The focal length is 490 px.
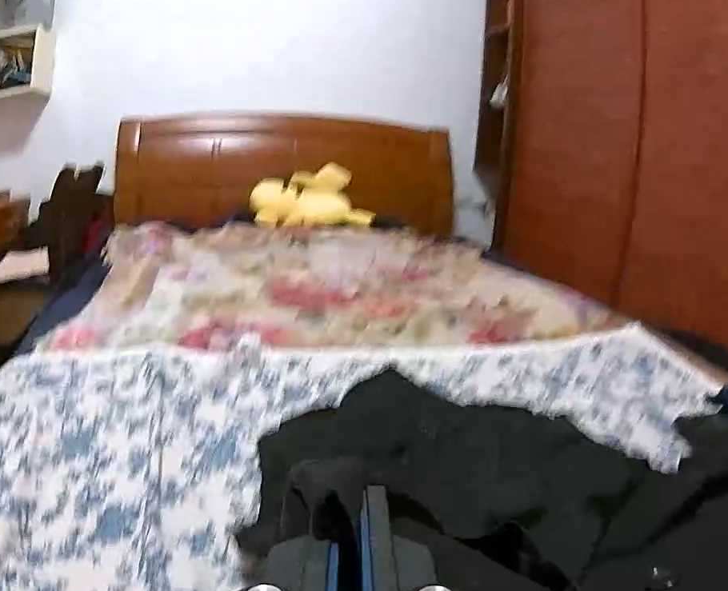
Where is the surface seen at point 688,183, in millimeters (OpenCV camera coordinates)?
(792, -315, 1014)

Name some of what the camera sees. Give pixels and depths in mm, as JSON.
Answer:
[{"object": "bed", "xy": [59, 484], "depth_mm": 431}]

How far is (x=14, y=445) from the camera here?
1.578ft

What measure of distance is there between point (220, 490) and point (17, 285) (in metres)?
1.278

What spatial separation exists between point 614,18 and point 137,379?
152.1 centimetres

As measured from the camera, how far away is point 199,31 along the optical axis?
5.574 ft

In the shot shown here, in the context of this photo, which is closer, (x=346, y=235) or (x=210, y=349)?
(x=210, y=349)

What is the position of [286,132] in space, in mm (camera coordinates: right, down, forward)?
(-301, -658, 1884)

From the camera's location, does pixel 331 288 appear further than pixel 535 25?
No

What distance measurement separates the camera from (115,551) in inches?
13.93

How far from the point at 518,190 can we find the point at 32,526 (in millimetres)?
1765

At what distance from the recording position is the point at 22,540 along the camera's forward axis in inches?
13.29

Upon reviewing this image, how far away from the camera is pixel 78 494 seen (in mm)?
424

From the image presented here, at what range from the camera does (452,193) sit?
2135 mm

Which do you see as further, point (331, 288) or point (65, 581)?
point (331, 288)

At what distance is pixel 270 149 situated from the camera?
6.138 ft

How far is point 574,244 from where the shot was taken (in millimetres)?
1463

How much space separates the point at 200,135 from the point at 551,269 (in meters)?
1.377
